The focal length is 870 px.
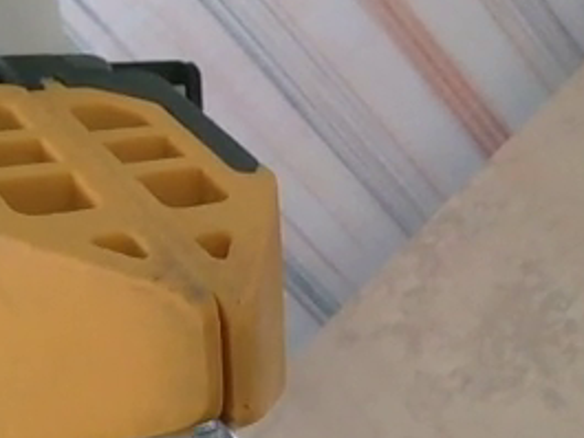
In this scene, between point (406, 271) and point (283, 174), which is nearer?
point (406, 271)

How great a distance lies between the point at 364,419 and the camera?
0.60 metres

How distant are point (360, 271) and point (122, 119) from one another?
0.68m

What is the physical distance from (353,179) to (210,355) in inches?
27.59

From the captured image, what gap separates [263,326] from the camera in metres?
0.10

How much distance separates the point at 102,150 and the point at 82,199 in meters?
0.01

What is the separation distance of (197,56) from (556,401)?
0.41 metres

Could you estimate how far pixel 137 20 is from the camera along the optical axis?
27.84 inches

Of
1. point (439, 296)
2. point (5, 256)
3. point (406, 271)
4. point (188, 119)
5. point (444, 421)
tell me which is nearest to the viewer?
point (5, 256)

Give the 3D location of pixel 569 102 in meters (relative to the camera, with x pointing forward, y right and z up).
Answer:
(0.726, 0.232, 0.097)

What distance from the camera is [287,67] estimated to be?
75.1 centimetres

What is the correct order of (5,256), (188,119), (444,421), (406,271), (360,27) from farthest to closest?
1. (360,27)
2. (406,271)
3. (444,421)
4. (188,119)
5. (5,256)

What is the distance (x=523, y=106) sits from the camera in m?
0.82

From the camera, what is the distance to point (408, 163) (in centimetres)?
80.0

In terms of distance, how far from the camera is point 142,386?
0.309 feet

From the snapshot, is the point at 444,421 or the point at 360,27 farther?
the point at 360,27

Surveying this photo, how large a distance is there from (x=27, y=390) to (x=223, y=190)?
0.04 m

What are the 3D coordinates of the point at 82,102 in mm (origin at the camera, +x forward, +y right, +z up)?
(133, -32, 18)

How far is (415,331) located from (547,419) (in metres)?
0.17

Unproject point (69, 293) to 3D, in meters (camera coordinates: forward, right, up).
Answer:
(0.094, -0.024, -0.008)

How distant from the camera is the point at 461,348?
0.58m

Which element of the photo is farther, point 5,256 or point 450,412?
point 450,412

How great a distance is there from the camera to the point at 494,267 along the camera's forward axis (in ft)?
2.04
